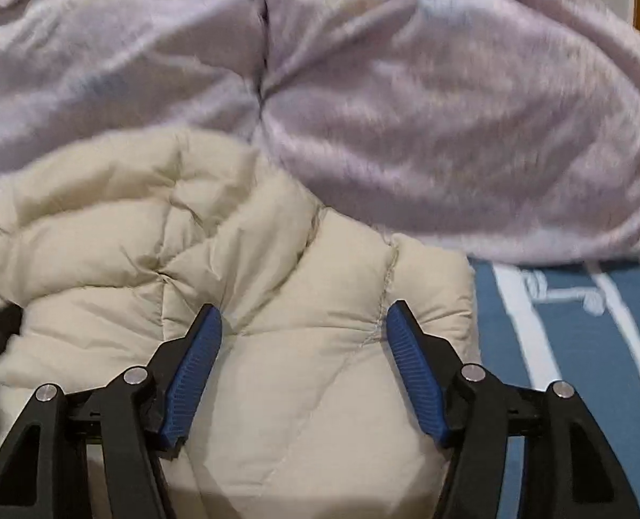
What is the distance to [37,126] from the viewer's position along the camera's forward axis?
22.4 centimetres

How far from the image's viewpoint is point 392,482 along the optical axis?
72mm

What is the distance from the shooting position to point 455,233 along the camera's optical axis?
0.266m

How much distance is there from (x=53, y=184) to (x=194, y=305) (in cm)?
9.8

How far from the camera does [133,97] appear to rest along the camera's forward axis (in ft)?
0.757

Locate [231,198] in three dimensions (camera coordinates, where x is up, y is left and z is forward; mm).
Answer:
(25, 36, 131)

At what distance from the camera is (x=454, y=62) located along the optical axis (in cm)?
19.0

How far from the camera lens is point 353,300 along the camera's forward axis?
0.375 feet

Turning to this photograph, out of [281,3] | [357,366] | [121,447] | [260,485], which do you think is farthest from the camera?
[281,3]

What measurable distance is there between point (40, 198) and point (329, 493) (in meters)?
0.170

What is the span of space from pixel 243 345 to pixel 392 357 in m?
0.050

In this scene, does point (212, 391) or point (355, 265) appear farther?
point (355, 265)

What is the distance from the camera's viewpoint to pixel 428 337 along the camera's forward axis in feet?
0.304

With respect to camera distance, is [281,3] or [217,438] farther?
[281,3]

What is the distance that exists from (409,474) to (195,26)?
31.4 centimetres

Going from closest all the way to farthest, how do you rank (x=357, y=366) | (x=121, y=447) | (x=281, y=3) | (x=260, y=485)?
(x=121, y=447) → (x=260, y=485) → (x=357, y=366) → (x=281, y=3)

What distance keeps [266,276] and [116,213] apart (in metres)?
0.069

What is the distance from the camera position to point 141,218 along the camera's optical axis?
11.6cm

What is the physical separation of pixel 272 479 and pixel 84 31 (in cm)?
35.3

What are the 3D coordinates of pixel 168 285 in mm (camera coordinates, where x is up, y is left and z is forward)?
(-10, 55, 110)

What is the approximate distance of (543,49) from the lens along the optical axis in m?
0.169

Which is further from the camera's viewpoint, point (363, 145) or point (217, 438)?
point (363, 145)

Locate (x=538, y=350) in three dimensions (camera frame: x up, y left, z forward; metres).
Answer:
(-0.071, -0.161, 0.198)
